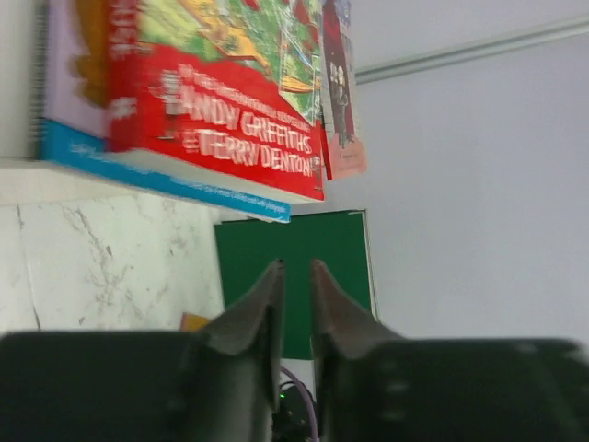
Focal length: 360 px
At what distance from the camera does pixel (x=26, y=40) appear? No need to be exact. 0.09 meters, roughly.
At what distance from the camera does pixel (x=313, y=56) appear? No need to be exact. 0.21 meters, roughly.
At what distance from the camera does pixel (x=173, y=24) appear? No need to be exact. 0.12 meters, roughly.
At what distance from the camera does pixel (x=214, y=145) appear? No need to be exact. 0.13 meters, roughly.
At what distance from the camera does pixel (x=32, y=79) appear? No need to be exact. 0.09 meters, roughly.
At what distance from the camera does pixel (x=441, y=208) appear? No need to be exact. 0.79 meters, roughly.
How much distance lies between pixel (x=231, y=403) and pixel (x=26, y=40), point to point? No need to be exact. It's about 0.10 meters.
